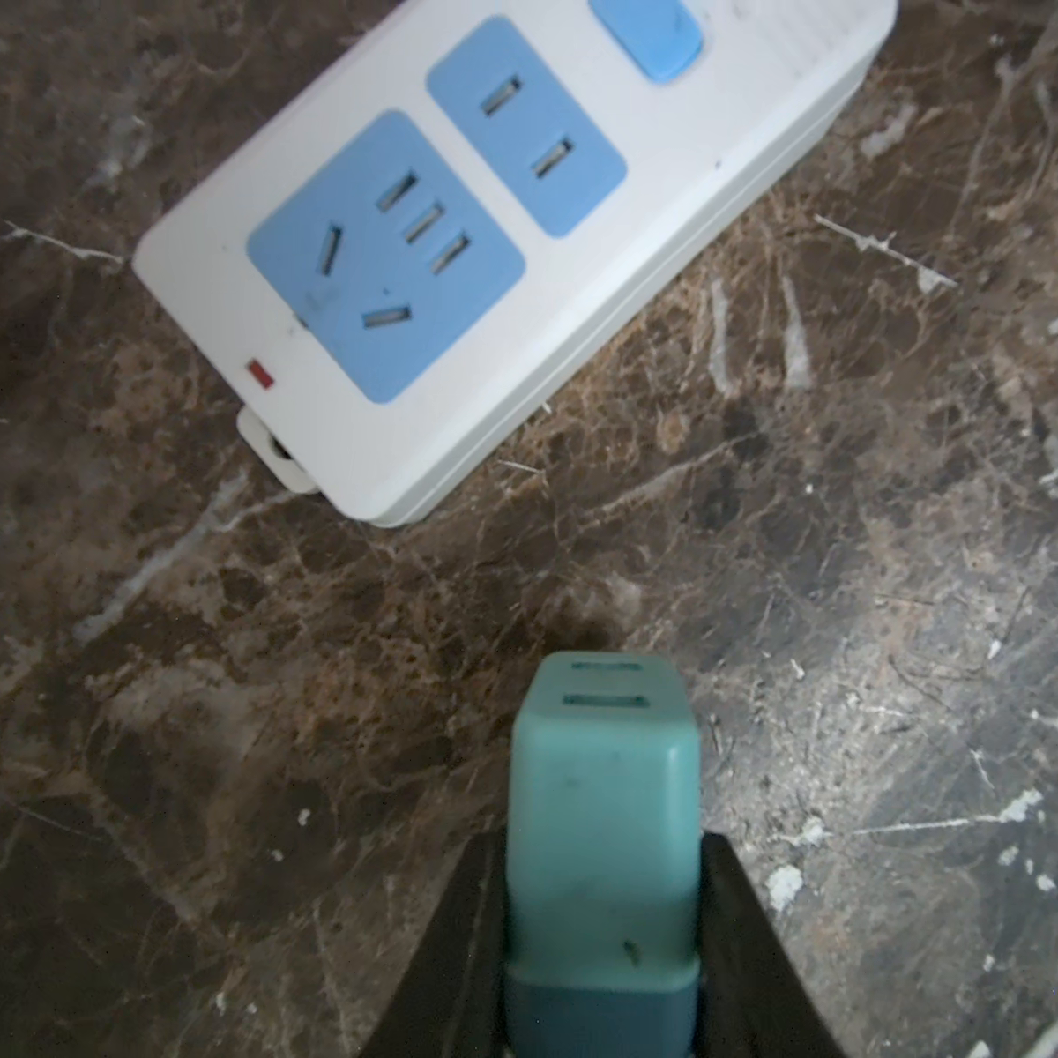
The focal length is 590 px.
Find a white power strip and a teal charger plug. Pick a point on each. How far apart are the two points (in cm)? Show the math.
White power strip: pixel (405, 262), depth ≈ 9.8 cm
Teal charger plug: pixel (605, 769), depth ≈ 7.8 cm
Offset across the image ≈ 7.8 cm
Depth offset = 9.8 − 7.8 = 2.0 cm
Total distance = √(offset across the image² + depth offset²) = √(7.8² + 2.0²) = 8.1 cm
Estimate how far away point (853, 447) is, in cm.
13.3
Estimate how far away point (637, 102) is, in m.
0.100
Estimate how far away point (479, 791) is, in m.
0.128
